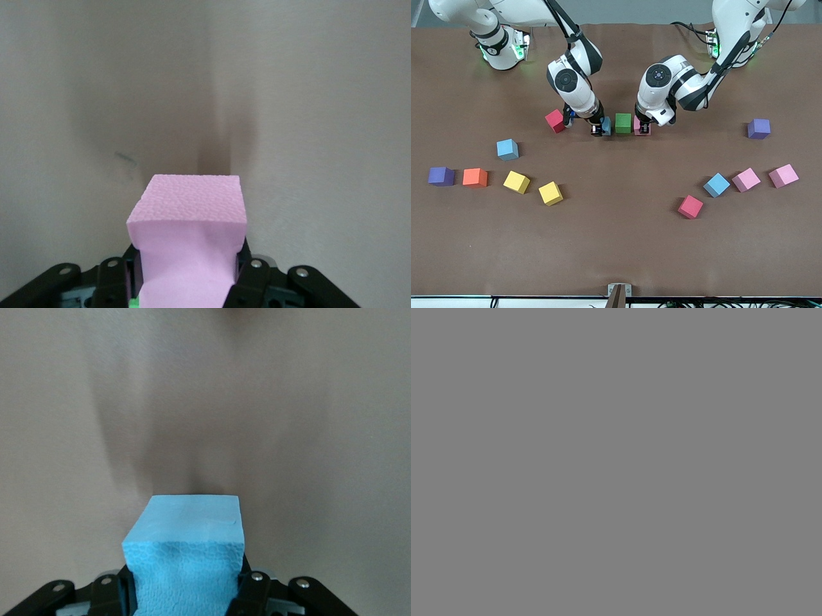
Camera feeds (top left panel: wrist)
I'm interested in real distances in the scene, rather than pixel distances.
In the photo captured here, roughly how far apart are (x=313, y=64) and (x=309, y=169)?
0.077 meters

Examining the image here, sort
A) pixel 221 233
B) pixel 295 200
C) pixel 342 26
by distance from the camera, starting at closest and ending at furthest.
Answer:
pixel 221 233 → pixel 342 26 → pixel 295 200

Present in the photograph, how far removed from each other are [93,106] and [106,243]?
0.392 feet

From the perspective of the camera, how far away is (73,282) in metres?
0.105

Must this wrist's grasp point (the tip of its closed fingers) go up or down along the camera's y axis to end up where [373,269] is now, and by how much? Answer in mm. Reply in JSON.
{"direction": "down", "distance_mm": 30}

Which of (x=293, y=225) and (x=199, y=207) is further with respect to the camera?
(x=293, y=225)

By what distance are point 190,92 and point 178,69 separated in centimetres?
1.8

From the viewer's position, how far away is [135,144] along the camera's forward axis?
19.8cm

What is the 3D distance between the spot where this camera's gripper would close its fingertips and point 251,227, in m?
0.062

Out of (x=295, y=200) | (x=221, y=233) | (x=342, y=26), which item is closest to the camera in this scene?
(x=221, y=233)

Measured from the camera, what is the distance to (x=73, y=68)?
189 mm

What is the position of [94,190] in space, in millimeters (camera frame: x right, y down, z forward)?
(-95, 28, 209)

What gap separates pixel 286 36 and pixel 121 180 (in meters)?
0.166

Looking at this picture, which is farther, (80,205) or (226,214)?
(80,205)

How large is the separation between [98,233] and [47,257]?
0.197ft

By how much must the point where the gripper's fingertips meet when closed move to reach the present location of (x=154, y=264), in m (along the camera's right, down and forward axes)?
(-0.017, -0.007, -0.039)

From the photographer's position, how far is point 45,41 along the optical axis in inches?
7.36

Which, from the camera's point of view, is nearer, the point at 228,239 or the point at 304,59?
the point at 228,239

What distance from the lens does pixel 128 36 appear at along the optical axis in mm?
181

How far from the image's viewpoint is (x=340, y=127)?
0.181m

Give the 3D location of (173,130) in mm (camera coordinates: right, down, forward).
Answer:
(-26, -21, 193)

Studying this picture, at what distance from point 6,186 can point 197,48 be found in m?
0.202

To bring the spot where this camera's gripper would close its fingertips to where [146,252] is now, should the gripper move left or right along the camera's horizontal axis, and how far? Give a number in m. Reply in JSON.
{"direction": "left", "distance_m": 0.020}

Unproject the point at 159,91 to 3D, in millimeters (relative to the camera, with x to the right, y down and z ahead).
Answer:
(-37, -49, 187)

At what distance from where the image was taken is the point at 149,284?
130 mm

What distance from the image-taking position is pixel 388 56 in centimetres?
16.9

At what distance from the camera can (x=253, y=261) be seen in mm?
119
